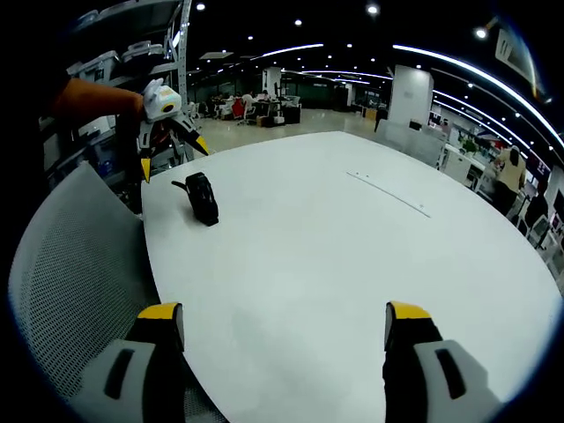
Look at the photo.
Query: Quick one: depth of the surface at [313, 135]?
Result: 96.0 centimeters
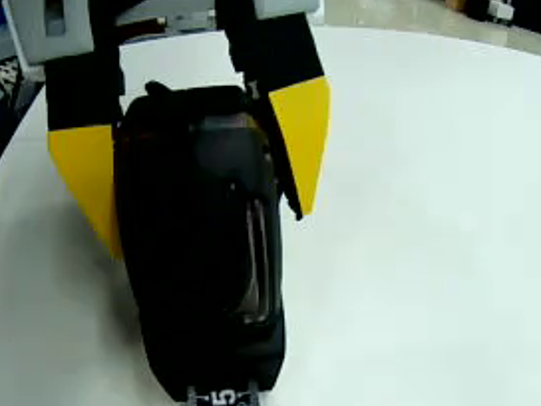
Query: Quick one: depth of the surface at [540, 28]?
Result: 359.5 centimeters
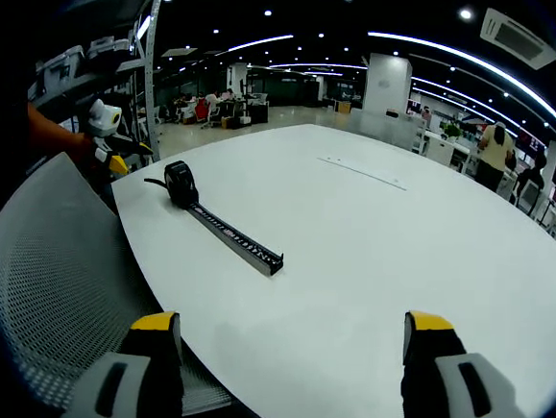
Query: Quick one: depth of the surface at [165, 101]?
Result: 508.9 centimeters
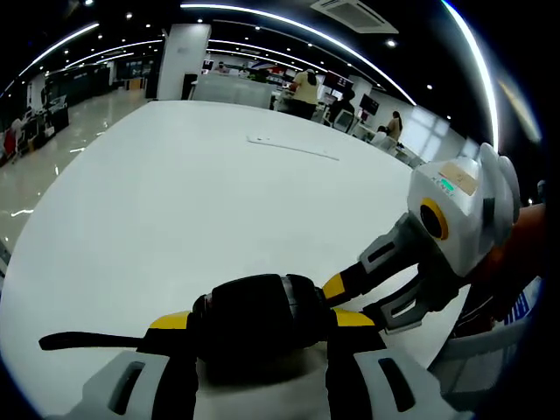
Query: Quick one: depth of the surface at [134, 290]?
Result: 13.2 centimeters
